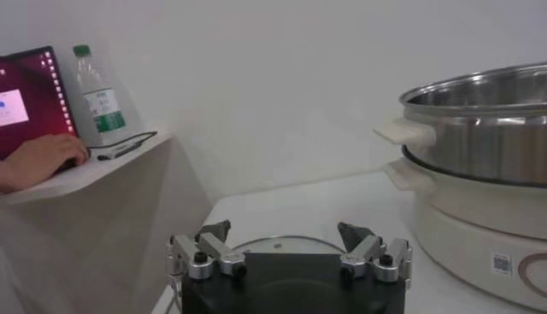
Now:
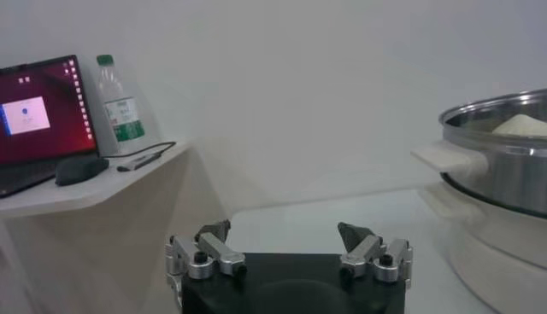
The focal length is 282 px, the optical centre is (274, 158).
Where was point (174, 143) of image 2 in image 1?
[155, 133]
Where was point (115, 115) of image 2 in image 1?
[95, 106]
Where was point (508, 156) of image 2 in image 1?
[452, 128]
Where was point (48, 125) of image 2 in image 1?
[26, 118]
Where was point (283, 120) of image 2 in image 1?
[261, 107]
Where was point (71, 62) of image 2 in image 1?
[47, 54]
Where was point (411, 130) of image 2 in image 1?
[384, 114]
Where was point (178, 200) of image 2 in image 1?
[162, 188]
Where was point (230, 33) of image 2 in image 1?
[206, 22]
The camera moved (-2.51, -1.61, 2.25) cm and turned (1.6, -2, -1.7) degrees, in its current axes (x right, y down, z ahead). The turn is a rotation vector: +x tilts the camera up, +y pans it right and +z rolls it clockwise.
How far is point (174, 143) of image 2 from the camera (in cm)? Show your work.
In image 1: (155, 133)
Lens distortion: small
Corrected for the turn = (155, 133) rotated by (-1.6, 2, 1.7) degrees = (167, 138)
Parallax in x = 167 - 174 = -7 px, too small to triangulate
Estimated depth ≈ 70.0 cm
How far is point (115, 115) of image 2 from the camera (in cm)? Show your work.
In image 1: (95, 106)
Lens distortion: small
Corrected for the turn = (95, 106) rotated by (-1.6, 2, 1.7) degrees = (111, 110)
Parallax in y = 110 - 115 = -5 px, too small to triangulate
Estimated depth ≈ 65.6 cm
